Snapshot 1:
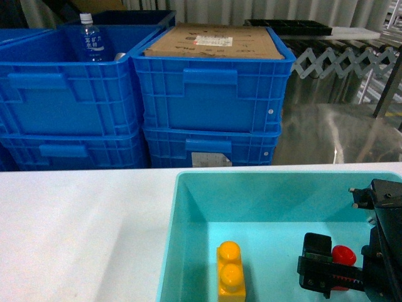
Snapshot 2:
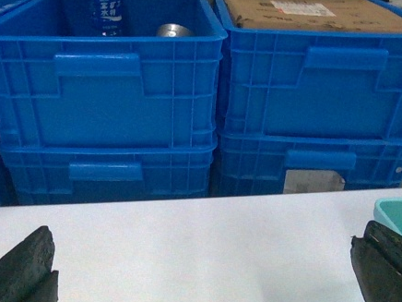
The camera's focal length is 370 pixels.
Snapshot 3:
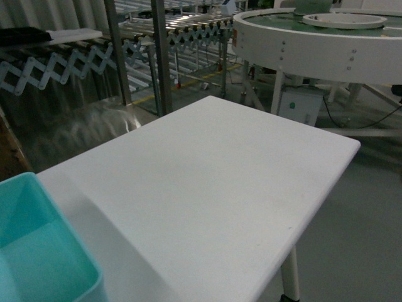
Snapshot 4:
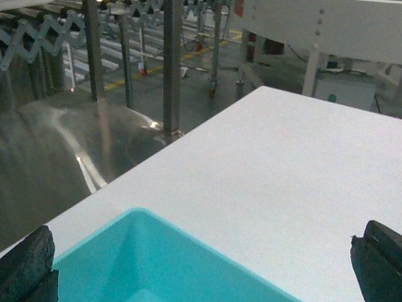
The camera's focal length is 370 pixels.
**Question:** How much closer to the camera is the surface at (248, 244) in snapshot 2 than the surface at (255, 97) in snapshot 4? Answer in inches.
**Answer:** 15.7 inches

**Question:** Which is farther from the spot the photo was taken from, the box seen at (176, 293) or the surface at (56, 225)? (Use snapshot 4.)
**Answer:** the surface at (56, 225)

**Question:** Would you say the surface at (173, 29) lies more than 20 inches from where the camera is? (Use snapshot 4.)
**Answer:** yes

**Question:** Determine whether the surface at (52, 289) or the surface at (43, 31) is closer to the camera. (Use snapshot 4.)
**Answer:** the surface at (52, 289)

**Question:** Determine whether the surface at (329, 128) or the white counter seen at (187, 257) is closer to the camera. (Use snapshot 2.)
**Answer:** the white counter seen at (187, 257)

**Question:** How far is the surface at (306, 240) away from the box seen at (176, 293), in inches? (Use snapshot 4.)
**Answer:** approx. 7.7 inches

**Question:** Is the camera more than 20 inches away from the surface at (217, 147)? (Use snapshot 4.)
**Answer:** yes

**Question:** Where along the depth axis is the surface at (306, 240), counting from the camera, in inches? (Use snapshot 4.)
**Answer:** approx. 18.4 inches

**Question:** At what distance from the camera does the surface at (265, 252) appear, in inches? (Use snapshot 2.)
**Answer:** approx. 17.4 inches

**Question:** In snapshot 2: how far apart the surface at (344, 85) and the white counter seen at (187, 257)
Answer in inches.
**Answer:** approx. 12.6 inches

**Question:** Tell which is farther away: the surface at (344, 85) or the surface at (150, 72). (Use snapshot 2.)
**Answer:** the surface at (344, 85)

